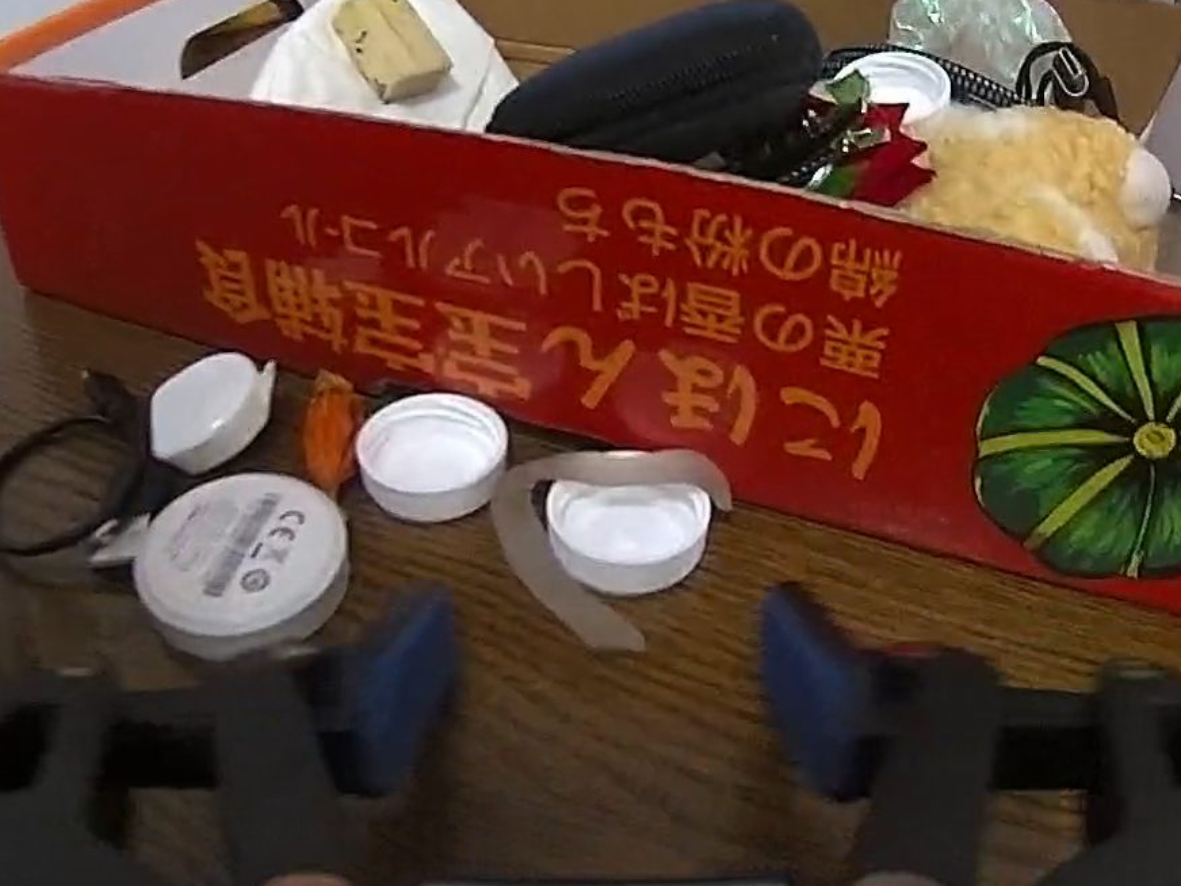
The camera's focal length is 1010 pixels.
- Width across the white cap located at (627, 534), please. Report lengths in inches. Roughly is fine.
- Around 1in.
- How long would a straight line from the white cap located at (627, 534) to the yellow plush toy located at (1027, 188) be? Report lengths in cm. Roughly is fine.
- Around 11cm.
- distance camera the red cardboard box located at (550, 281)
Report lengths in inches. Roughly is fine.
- Around 7in.
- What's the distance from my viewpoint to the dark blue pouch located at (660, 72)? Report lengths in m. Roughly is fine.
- Around 0.19m.
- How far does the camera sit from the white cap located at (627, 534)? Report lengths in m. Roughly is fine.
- Around 0.18m.
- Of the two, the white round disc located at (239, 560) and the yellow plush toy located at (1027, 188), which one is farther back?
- The yellow plush toy.
